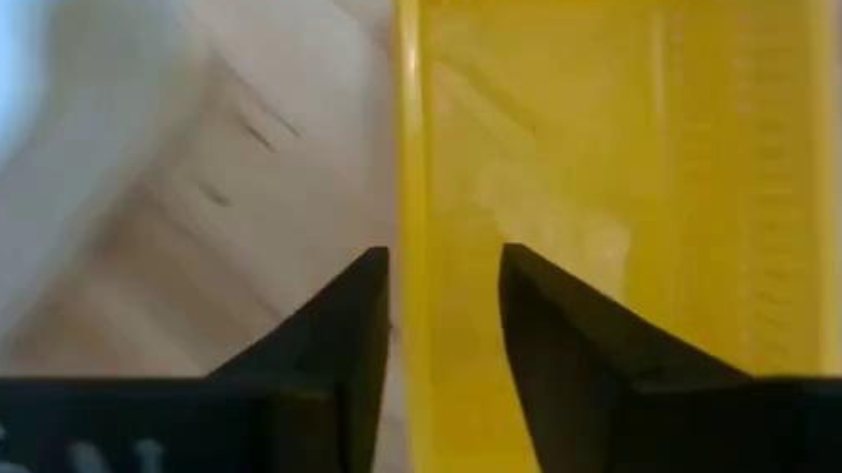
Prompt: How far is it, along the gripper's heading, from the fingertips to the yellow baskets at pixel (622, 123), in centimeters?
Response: 10.1

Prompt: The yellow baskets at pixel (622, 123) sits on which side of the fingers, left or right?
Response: right

